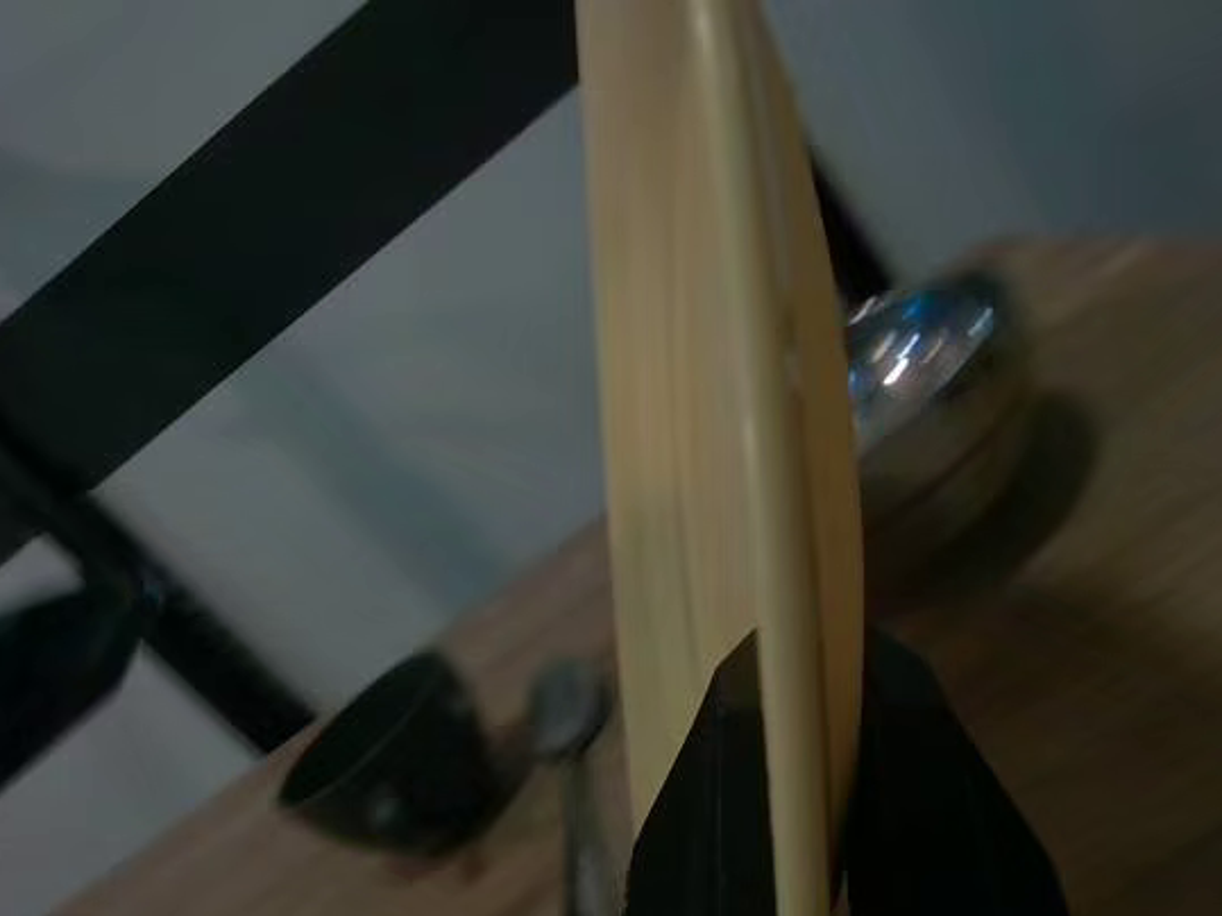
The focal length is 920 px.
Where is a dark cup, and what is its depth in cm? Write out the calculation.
Pixel: (397, 776)
Endpoints: (337, 837), (476, 713)
Size in pixels = √((476 − 337)² + (837 − 713)²) = 186 px
Actual size ≈ 7.6 cm
Distance from the camera = focal length × actual size / size in pixels = 920 × 7.6 / 186 = 37.6 cm
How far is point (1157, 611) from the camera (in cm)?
23.5
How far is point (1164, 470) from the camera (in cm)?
27.4
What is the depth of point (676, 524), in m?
0.197
